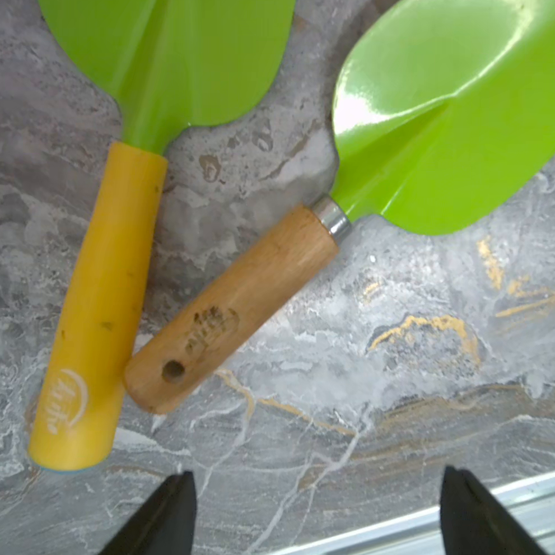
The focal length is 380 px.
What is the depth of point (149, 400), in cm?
11.9
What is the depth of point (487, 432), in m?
0.180
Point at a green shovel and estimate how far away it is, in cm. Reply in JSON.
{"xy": [471, 79], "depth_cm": 12.0}
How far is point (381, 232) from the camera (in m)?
0.142
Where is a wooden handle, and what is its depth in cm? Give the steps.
Pixel: (239, 301)
Edge pixels: (134, 400), (322, 224)
Apparent size = √((322 − 134)² + (400 − 224)²) = 258 px
Physical size ≈ 7.9 cm
Depth = focal length × physical size / apparent size = 380 × 7.9 / 258 = 11.6 cm
